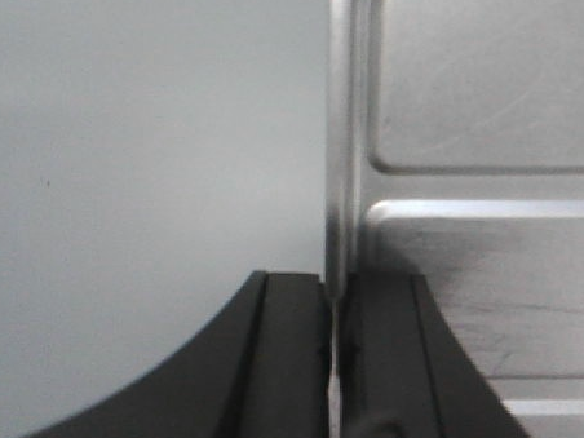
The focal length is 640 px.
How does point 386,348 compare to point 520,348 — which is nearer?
point 386,348

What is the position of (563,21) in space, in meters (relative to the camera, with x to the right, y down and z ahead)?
(0.048, -0.035, 0.110)

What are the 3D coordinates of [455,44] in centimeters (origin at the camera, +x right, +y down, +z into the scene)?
(2.9, -3.1, 11.1)

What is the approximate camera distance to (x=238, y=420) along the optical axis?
0.080 m

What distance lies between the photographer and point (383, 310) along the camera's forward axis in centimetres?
10.1

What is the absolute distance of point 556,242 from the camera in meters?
0.119

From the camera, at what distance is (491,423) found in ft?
0.248

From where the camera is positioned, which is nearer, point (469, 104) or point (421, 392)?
point (421, 392)

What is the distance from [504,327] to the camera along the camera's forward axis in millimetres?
128

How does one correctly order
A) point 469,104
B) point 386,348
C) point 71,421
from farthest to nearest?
point 469,104, point 386,348, point 71,421

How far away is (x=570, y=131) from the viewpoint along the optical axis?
0.116 m

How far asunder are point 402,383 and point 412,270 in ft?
0.131

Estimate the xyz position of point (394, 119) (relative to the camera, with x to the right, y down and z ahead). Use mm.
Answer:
(19, -18, 115)

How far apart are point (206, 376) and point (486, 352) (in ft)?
0.232

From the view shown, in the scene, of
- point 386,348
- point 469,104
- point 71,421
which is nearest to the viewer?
point 71,421

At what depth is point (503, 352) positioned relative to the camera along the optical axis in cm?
13.0

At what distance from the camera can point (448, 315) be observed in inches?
5.00

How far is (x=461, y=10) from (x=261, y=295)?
60mm

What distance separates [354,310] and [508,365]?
0.154ft

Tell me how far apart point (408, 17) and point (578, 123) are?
37mm

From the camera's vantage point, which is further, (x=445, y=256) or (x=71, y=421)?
(x=445, y=256)

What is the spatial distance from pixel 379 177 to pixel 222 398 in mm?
55

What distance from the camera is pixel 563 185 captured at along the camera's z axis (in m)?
0.116
